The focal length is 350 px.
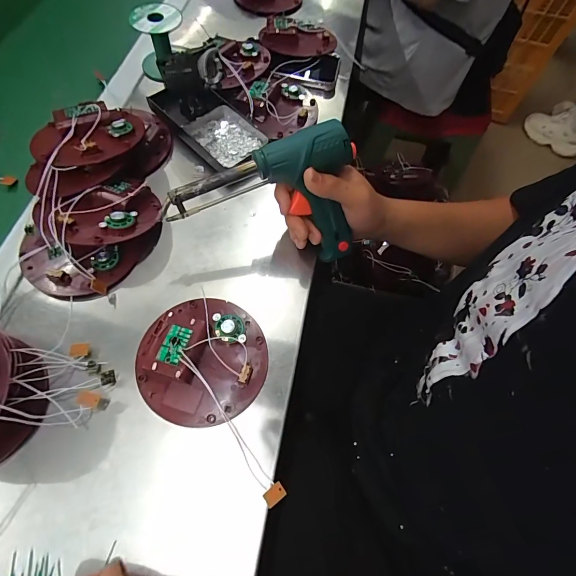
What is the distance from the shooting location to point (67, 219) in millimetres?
347

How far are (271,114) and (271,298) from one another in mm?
253

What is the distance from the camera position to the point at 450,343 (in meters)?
0.332

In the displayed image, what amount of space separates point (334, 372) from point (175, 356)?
329 mm

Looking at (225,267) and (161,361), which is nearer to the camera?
(161,361)

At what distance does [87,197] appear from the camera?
37.0 cm

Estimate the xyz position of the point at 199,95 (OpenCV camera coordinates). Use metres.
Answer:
(-0.114, -0.249, 0.457)

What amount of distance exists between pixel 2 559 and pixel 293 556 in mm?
309

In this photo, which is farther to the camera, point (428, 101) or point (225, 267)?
point (428, 101)

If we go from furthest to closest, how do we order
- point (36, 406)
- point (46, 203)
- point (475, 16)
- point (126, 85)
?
1. point (475, 16)
2. point (126, 85)
3. point (46, 203)
4. point (36, 406)

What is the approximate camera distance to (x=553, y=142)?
157.2 centimetres

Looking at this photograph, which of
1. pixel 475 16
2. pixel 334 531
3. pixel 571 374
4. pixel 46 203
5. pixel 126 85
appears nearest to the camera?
pixel 571 374

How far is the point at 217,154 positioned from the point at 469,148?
1.292 metres

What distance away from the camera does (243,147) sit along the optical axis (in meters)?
0.451

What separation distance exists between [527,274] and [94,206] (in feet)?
1.294

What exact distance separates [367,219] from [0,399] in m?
0.347

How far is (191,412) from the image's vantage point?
319mm

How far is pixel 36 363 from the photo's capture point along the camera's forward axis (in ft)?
1.024

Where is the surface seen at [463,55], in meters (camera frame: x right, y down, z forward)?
(0.396, -0.523, 0.794)

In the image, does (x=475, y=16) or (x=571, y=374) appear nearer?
(x=571, y=374)

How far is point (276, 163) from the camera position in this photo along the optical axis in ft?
1.031

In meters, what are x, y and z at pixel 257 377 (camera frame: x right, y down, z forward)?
(-0.029, 0.086, 0.340)

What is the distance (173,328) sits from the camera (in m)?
0.333
